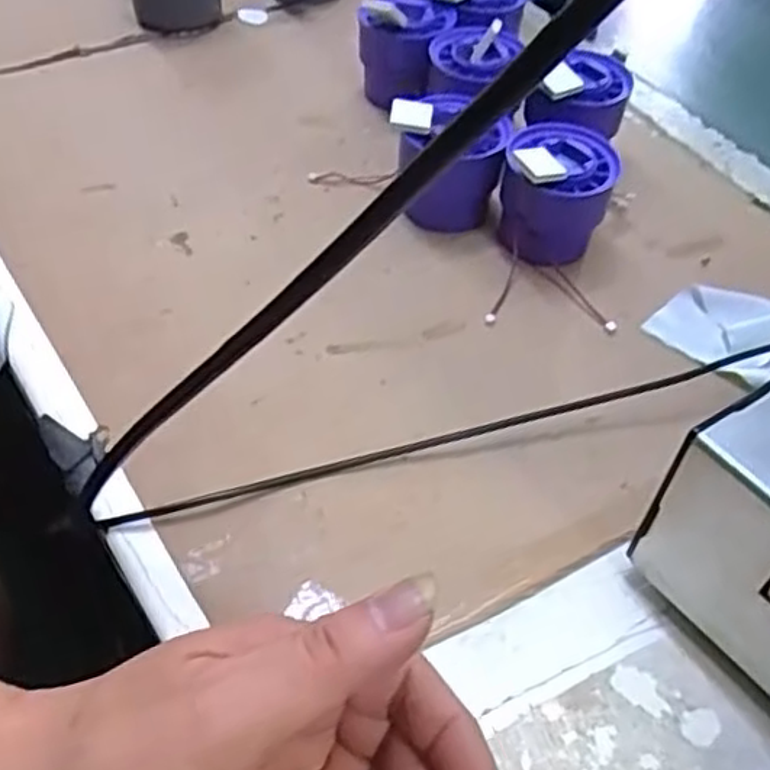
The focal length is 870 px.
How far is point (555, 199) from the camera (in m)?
0.422
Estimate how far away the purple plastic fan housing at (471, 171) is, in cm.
45.6
